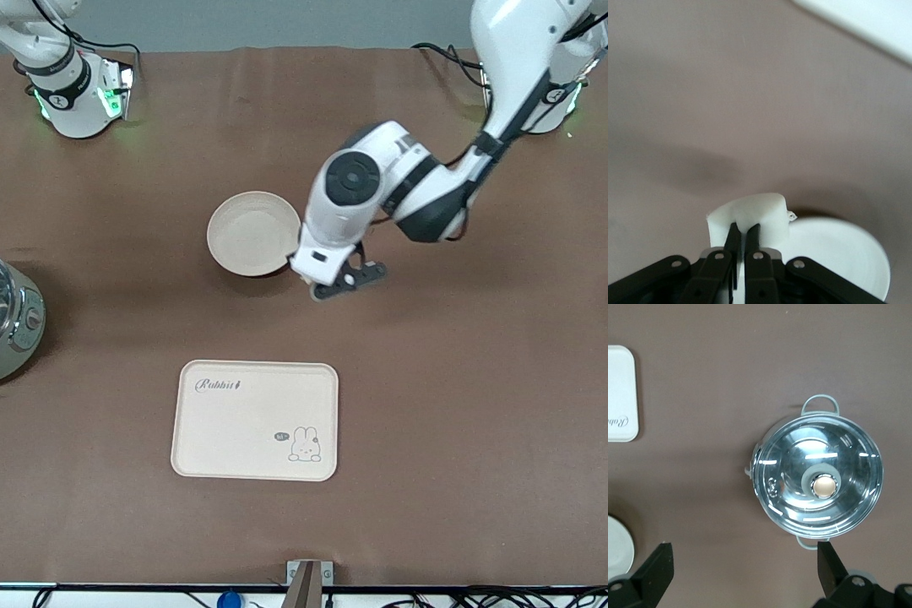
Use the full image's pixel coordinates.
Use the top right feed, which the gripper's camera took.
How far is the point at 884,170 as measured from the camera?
0.274 m

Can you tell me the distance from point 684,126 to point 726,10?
0.378ft

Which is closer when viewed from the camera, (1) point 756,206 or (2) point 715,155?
(1) point 756,206

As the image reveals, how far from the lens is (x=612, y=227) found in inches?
11.04

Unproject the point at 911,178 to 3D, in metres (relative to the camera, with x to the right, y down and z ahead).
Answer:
(0.173, 0.030, 0.278)

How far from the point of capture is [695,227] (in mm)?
285

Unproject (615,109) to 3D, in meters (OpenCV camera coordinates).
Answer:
(-0.143, -0.042, 0.241)

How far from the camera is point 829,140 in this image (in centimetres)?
26.1

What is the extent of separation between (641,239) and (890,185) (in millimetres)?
297

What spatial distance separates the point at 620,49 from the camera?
0.740 ft

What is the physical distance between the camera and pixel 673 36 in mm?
224

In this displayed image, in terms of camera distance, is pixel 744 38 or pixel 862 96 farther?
pixel 862 96

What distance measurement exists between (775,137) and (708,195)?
9.9 centimetres

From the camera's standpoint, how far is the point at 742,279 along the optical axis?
5.72 inches

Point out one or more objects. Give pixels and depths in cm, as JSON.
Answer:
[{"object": "small white bun", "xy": [751, 213], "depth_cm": 15.8}]

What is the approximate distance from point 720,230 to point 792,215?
0.060m

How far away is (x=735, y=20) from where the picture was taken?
22.3 centimetres

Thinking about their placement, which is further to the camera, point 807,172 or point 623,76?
point 807,172
